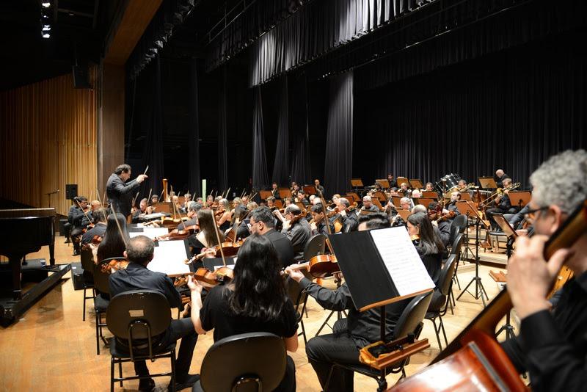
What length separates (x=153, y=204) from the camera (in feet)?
32.3

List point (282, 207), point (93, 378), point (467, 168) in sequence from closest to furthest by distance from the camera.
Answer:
point (93, 378) → point (282, 207) → point (467, 168)

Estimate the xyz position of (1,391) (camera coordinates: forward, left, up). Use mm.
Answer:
(3369, 2278, -1527)

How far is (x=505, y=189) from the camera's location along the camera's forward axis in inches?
430

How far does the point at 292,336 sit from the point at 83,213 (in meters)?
7.93

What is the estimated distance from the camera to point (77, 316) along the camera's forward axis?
208 inches

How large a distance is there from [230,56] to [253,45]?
1.80 meters

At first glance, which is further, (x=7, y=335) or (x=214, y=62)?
(x=214, y=62)

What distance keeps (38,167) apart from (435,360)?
1474 cm

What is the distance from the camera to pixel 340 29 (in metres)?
9.73

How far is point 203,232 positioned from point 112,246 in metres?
0.95

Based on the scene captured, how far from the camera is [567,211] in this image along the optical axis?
1087mm

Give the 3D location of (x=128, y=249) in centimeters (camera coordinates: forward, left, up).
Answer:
(312, 120, -39)

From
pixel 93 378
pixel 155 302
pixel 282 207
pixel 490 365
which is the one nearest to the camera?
pixel 490 365

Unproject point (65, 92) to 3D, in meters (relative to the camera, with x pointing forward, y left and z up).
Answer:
(12.91, 6.82, 3.11)

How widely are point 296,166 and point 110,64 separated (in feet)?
25.0

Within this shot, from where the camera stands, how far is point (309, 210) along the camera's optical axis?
9.48 m

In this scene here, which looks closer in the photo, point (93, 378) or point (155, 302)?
point (155, 302)

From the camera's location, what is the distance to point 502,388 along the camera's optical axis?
1029 mm

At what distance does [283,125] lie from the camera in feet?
52.5

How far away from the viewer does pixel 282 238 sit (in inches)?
183

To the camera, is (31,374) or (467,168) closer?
(31,374)

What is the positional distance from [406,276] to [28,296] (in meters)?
5.10
